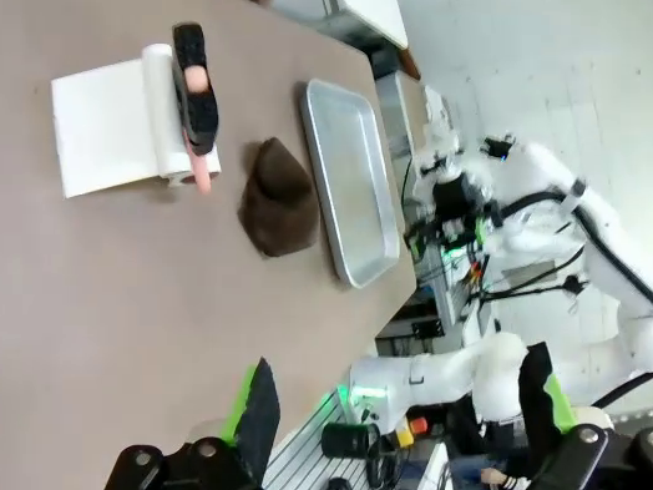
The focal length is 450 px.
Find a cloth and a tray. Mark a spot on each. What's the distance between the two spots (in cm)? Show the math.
Cloth: at (277, 198), depth ≈ 56.1 cm
Tray: at (353, 183), depth ≈ 85.8 cm
Offset across the image ≈ 10.0 cm
Depth offset = 85.8 - 56.1 = 29.7 cm
Distance = √(offset across the image² + depth offset²) = √(10.0² + 29.7²) = 31.3 cm
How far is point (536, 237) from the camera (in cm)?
210.9
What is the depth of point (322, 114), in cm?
79.0
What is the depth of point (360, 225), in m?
0.857
